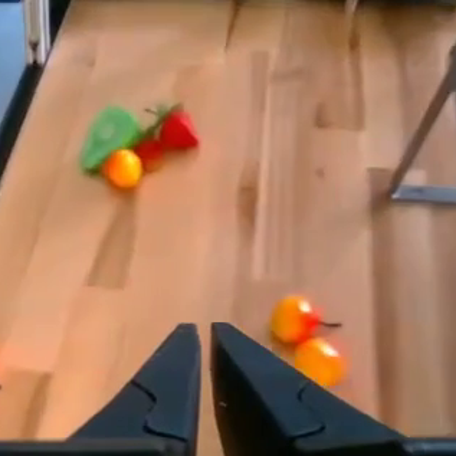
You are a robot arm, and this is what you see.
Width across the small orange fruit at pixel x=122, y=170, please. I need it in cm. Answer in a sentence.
I'd say 3.2 cm.
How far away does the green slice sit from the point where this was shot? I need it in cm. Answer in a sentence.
I'd estimate 39.6 cm.
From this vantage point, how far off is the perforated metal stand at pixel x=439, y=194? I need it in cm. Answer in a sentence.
It's 36.5 cm away.
